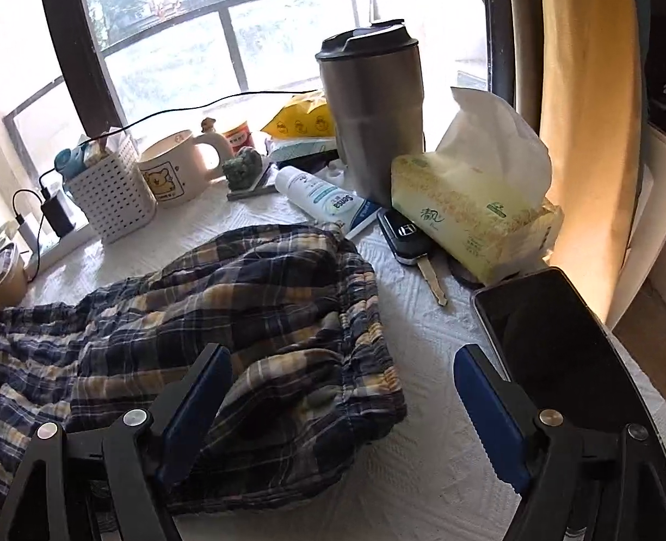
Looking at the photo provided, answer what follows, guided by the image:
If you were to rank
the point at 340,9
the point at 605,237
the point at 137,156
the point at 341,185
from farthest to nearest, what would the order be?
the point at 340,9
the point at 605,237
the point at 137,156
the point at 341,185

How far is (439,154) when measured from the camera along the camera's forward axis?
0.251 meters

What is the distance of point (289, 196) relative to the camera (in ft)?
1.103

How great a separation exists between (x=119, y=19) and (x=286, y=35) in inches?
39.28

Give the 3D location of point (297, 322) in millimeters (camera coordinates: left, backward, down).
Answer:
(19, -183, 29)

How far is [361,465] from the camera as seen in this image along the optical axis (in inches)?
6.36

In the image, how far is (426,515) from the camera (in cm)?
13.3

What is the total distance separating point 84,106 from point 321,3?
1718 millimetres

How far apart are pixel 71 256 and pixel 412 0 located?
204.4 cm

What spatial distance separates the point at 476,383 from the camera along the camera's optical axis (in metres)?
0.092

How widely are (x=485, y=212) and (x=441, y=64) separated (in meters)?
1.983

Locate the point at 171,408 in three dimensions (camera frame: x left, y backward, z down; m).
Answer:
(0.043, -0.077, 0.037)

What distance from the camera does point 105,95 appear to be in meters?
0.390

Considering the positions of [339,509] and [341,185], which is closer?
[339,509]

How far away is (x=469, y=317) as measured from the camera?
21.2 cm

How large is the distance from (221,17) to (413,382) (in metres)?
1.988

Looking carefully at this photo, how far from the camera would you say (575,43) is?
30.1cm

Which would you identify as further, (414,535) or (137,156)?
(137,156)

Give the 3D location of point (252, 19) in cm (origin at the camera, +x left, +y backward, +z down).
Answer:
(46.3, -144.6, -139.2)

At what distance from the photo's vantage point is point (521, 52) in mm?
386

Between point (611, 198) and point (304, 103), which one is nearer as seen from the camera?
point (304, 103)

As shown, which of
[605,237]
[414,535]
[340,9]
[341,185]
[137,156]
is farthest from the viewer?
[340,9]

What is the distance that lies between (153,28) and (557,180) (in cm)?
196.9
